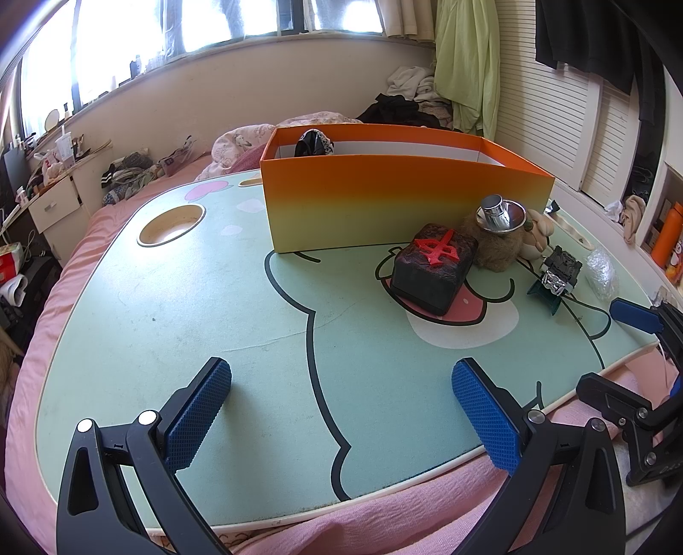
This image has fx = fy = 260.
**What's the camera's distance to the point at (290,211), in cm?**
around 15.8 cm

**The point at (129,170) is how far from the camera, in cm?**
around 89.3 cm

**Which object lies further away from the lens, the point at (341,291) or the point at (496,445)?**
the point at (341,291)

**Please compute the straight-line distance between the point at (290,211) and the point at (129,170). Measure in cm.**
around 135.7 cm

